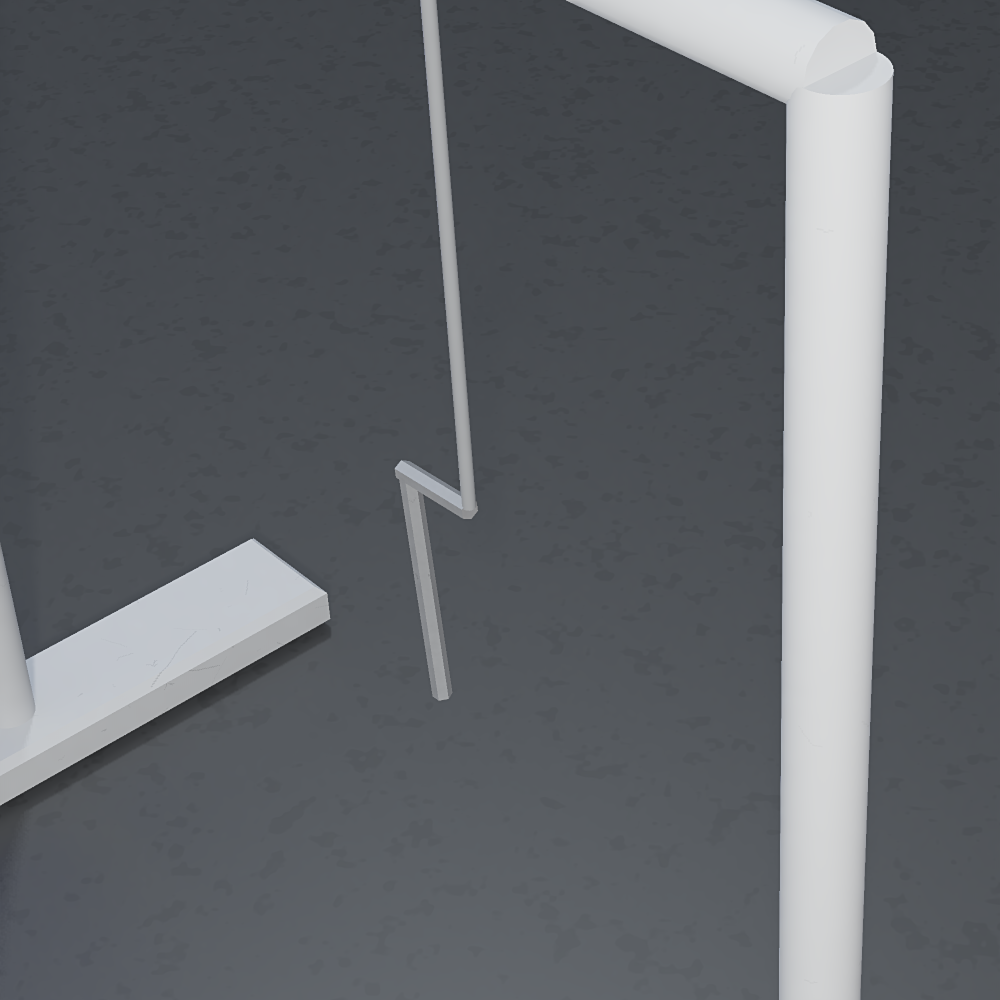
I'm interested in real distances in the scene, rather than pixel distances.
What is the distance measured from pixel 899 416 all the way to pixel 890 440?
0.011 m

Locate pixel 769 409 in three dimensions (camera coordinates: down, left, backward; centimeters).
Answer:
(-2.4, -7.2, -71.0)

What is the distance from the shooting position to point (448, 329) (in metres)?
0.384

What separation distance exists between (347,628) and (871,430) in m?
0.339

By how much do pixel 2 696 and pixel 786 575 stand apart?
0.305m

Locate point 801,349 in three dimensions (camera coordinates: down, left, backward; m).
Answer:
(-0.018, -0.035, -0.314)

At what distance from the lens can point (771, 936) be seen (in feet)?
1.832

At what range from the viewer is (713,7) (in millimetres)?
301

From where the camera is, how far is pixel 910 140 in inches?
32.24

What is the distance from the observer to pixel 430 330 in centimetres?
75.0

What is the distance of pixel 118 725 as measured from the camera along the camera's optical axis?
2.018 ft

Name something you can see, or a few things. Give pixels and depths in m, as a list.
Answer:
- hex key [423,563]: 0.422 m

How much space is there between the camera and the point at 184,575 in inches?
25.50

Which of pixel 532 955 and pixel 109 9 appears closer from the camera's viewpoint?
pixel 532 955

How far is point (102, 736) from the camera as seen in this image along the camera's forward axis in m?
0.613

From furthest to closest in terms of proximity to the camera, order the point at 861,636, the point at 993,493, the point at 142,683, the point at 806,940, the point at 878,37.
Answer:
the point at 878,37
the point at 993,493
the point at 142,683
the point at 806,940
the point at 861,636

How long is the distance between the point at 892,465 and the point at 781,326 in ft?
0.232

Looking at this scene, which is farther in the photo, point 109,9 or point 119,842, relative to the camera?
point 109,9
